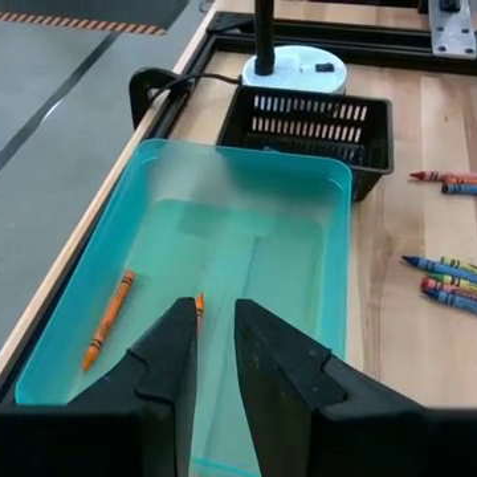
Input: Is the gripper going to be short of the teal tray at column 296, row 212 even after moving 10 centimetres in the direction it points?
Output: yes
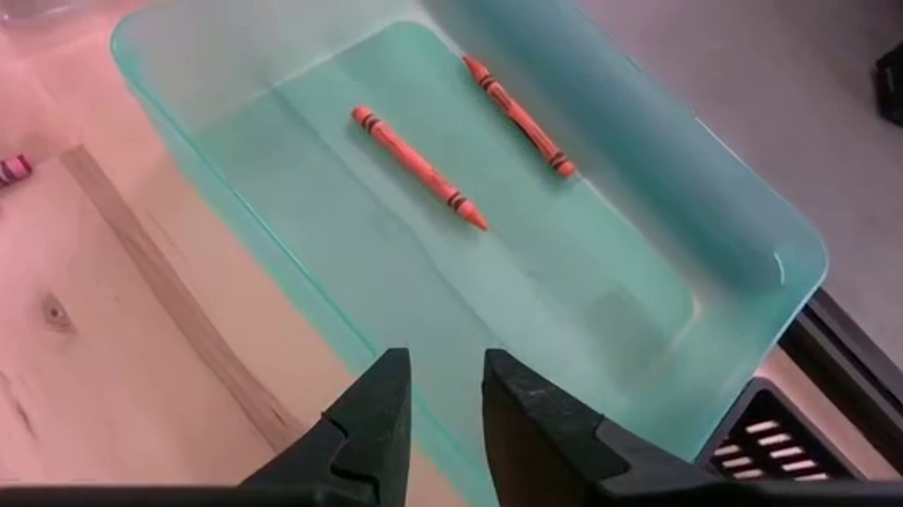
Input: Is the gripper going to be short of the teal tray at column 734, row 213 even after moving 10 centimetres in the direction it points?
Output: yes
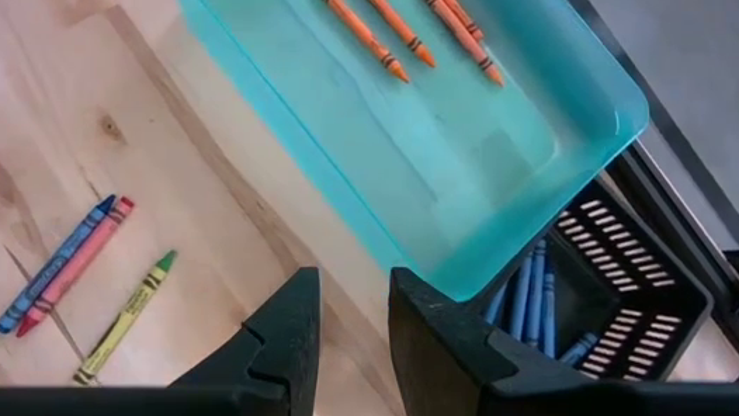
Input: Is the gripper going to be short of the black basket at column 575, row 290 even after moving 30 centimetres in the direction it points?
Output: no
